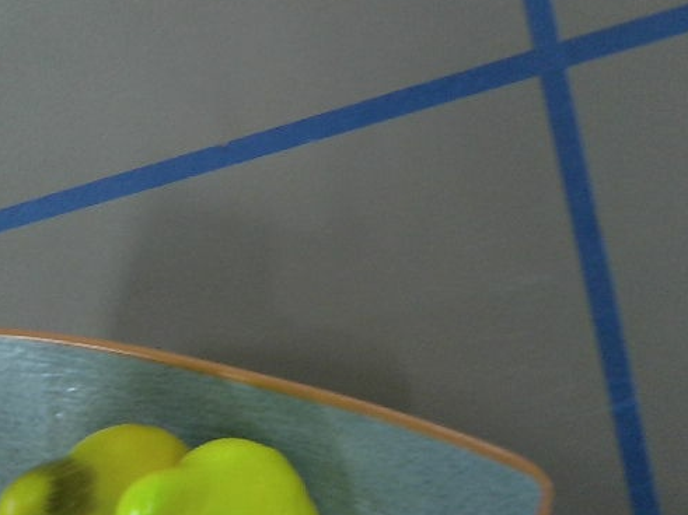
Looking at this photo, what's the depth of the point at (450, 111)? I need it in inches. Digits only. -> 10.4
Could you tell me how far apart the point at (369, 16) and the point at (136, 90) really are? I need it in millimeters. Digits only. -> 105
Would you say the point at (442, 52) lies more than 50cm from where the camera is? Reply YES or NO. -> NO
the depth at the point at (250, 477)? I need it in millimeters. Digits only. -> 206
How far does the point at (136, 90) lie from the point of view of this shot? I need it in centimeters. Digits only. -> 28.1
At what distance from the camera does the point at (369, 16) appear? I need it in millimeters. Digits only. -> 266
